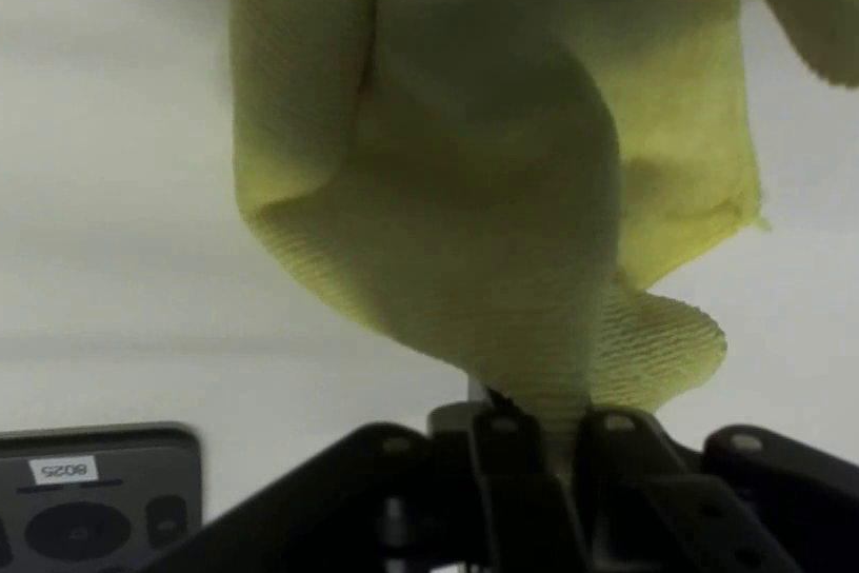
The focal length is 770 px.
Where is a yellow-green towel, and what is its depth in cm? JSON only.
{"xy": [493, 150], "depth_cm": 16.3}
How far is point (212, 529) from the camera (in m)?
0.101
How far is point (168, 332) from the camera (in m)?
0.236
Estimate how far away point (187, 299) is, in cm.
22.9
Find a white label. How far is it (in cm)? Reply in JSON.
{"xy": [58, 471], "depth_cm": 25.7}
